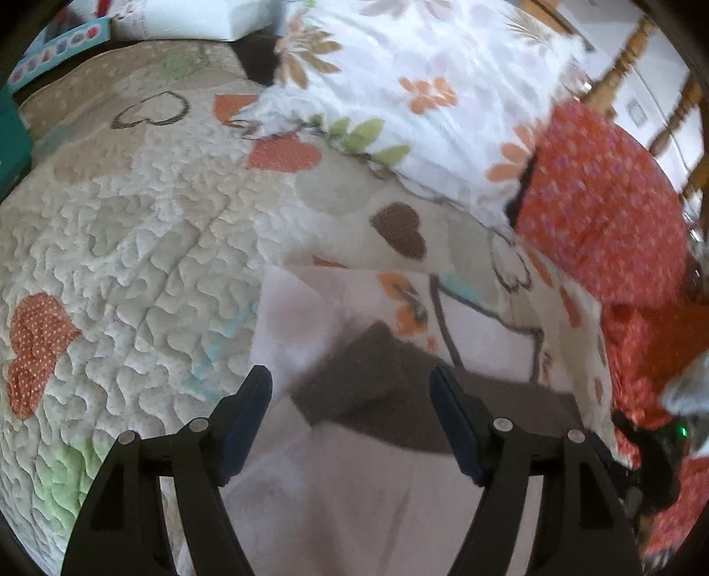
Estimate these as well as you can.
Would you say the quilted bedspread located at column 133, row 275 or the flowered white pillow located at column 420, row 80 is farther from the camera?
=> The flowered white pillow.
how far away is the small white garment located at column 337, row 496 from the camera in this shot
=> Around 5.0in.
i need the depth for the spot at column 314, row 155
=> Around 11.4in.
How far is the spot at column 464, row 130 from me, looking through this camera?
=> Around 11.0in.
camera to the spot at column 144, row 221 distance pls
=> Around 6.5in.
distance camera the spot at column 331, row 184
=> Around 10.9in.
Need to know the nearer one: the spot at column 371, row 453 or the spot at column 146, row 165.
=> The spot at column 371, row 453.
